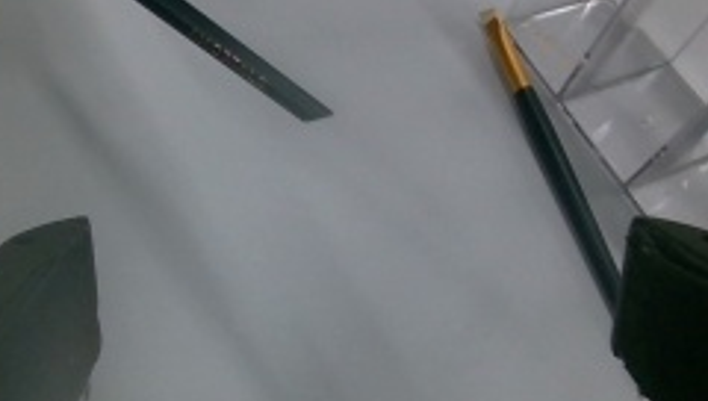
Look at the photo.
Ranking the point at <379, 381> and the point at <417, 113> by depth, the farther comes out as the point at <417, 113>.
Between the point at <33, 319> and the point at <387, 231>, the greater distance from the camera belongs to the point at <387, 231>.
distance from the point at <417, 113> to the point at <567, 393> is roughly eleven centimetres
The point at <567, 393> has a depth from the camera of nineteen centimetres.
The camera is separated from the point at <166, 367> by eighteen centimetres.
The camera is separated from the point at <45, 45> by twenty-three centimetres.
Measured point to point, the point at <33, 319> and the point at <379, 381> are thirteen centimetres apart.
